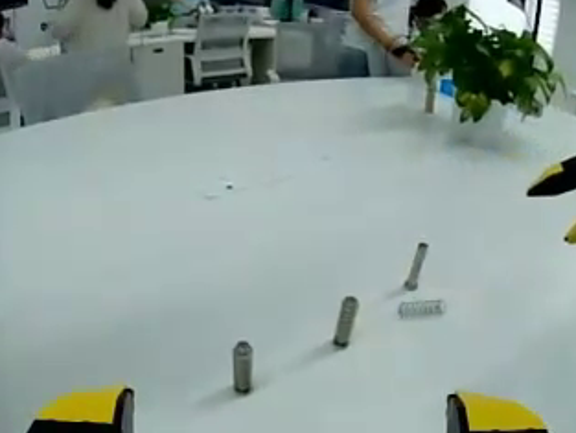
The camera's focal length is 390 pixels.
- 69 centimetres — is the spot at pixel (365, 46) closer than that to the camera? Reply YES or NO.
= NO
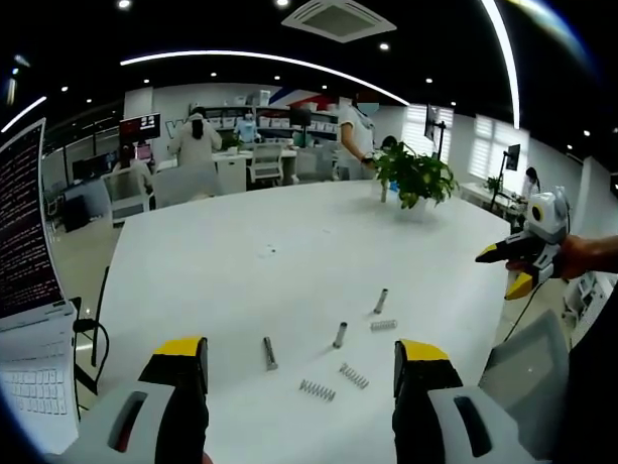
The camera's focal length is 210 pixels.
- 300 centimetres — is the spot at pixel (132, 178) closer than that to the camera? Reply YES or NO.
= YES
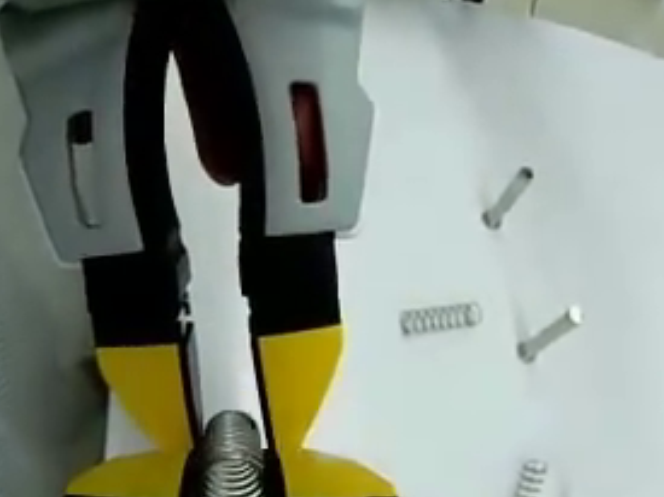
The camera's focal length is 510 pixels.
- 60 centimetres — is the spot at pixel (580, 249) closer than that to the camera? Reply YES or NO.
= YES
